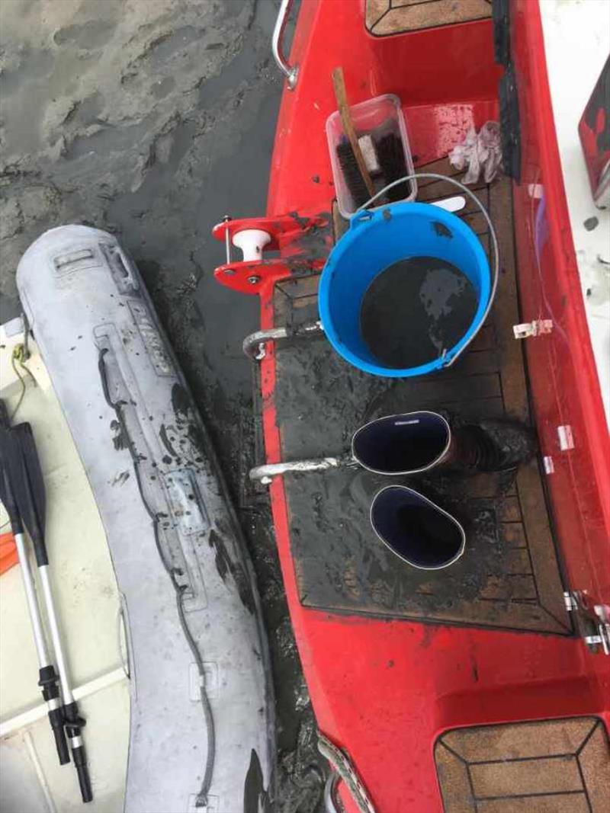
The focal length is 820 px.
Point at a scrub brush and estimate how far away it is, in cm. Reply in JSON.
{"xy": [351, 145], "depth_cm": 155.9}
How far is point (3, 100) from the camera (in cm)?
239.0
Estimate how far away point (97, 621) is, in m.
1.97
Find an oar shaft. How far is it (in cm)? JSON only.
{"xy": [43, 654], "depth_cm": 190.1}
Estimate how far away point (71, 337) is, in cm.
193.7
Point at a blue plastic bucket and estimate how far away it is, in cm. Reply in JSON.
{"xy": [380, 254], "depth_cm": 154.8}
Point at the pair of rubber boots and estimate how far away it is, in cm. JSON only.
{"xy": [425, 456], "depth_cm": 145.2}
